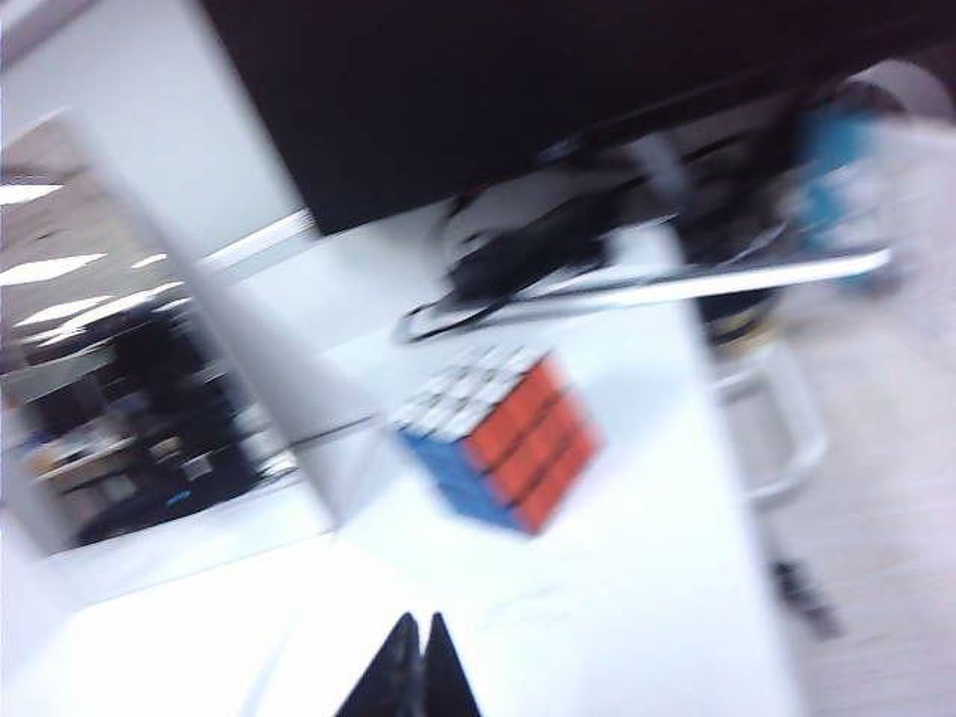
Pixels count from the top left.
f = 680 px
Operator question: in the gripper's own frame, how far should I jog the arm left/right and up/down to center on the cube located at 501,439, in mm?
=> right: 12 mm, then down: 83 mm
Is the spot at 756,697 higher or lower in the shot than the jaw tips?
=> lower
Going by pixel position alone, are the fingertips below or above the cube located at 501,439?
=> below
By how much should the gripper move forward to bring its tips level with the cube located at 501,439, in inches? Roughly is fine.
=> 6 in
